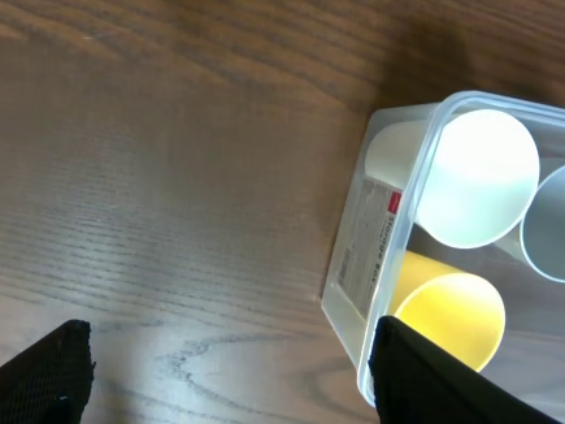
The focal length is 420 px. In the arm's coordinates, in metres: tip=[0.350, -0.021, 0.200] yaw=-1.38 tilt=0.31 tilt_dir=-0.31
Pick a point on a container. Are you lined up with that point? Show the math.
Container: at (561, 364)
Going straight down, the gripper lands at: (175, 184)
Error right in the image ≈ 0.348 m
Error up in the image ≈ -0.174 m
Image right, in the arm's axes = (cos(yaw), sin(yaw)) = (cos(-1.38), sin(-1.38)) = (0.190, -0.982)
Image up, in the arm's axes = (-sin(yaw), cos(yaw)) = (0.982, 0.190)
Move = error right × image right + error up × image up = 0.348 × (0.190, -0.982) + (-0.174) × (0.982, 0.190) = (-0.105, -0.375) m
New position = tip + move = (0.350, -0.021) + (-0.105, -0.375) = (0.245, -0.396) m
Length of the move = √((-0.105)² + (-0.375)²) = 0.389 m
Lined up (within 0.02 m)? 0.389 ≥ 0.02, so no
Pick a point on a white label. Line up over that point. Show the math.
White label: at (373, 211)
Going straight down, the gripper lands at: (175, 184)
Error right in the image ≈ 0.119 m
Error up in the image ≈ -0.010 m
Image right, in the arm's axes = (cos(yaw), sin(yaw)) = (cos(-1.38), sin(-1.38)) = (0.190, -0.982)
Image up, in the arm's axes = (-sin(yaw), cos(yaw)) = (0.982, 0.190)
Move = error right × image right + error up × image up = 0.119 × (0.190, -0.982) + (-0.010) × (0.982, 0.190) = (0.013, -0.119) m
New position = tip + move = (0.350, -0.021) + (0.013, -0.119) = (0.363, -0.140) m
Length of the move = √(0.013² + (-0.119)²) = 0.120 m
Lined up before the move (within 0.02 m)? 0.120 ≥ 0.02, so no
